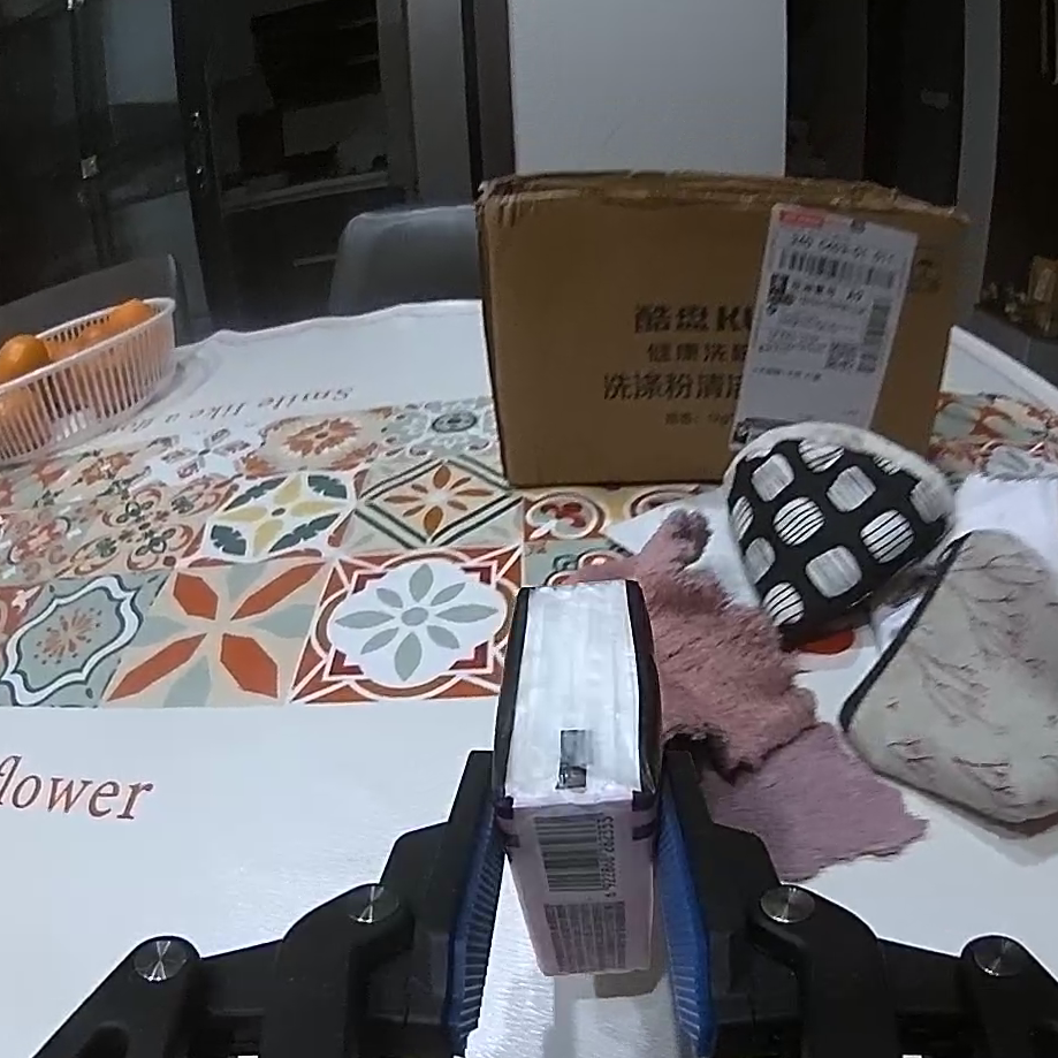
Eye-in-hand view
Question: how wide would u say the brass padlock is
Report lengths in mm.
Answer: No brass padlock in view, so I can't say.

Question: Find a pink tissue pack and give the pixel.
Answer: (581, 698)

